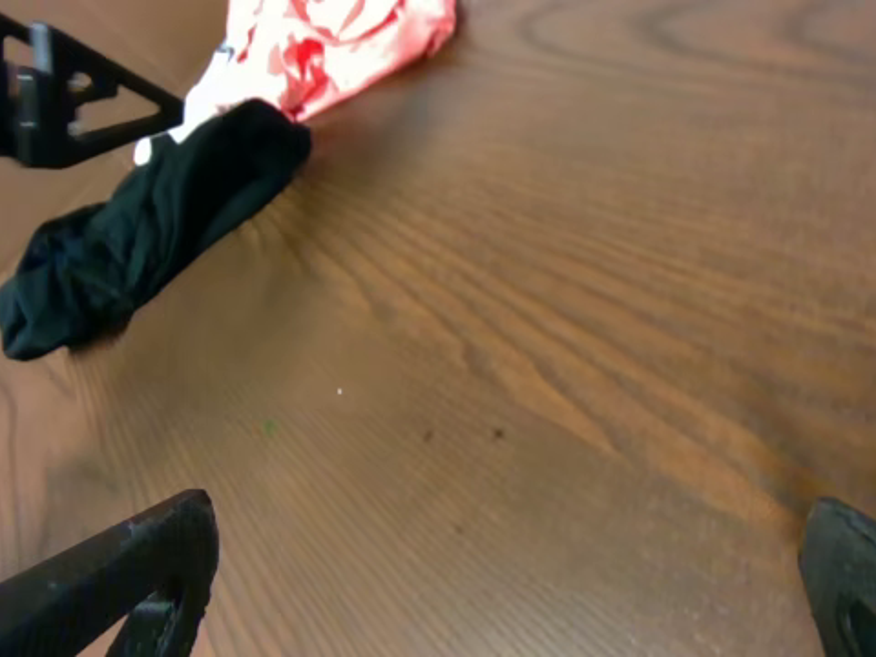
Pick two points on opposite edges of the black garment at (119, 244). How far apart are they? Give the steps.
Physical size ≈ 29.1 cm
Edges: (2, 344), (276, 111)
Apparent size = √((276 − 2)² + (344 − 111)²) = 360 px
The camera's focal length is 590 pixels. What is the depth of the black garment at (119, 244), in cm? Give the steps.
Distance = focal length × physical size ÷ apparent size = 590 × 29.1 ÷ 360 = 47.7 cm
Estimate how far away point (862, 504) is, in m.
0.184
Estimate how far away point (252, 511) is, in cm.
31.0
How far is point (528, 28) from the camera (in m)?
0.435
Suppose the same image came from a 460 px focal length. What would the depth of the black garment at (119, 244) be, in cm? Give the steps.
Distance = focal length × physical size ÷ apparent size = 460 × 29.1 ÷ 360 = 37.2 cm
